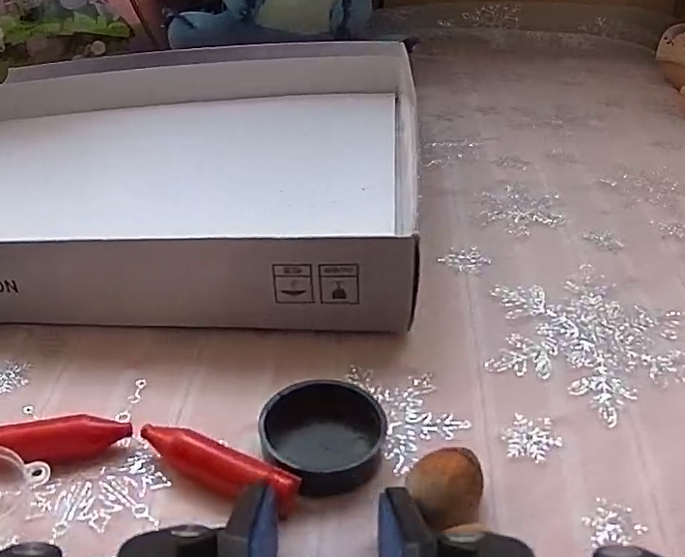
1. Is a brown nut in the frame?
Yes
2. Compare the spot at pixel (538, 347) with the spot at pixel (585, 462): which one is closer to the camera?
spot at pixel (585, 462)
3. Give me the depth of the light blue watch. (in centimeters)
Not visible
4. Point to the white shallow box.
(93, 296)
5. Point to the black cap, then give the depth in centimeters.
(324, 451), 18 cm
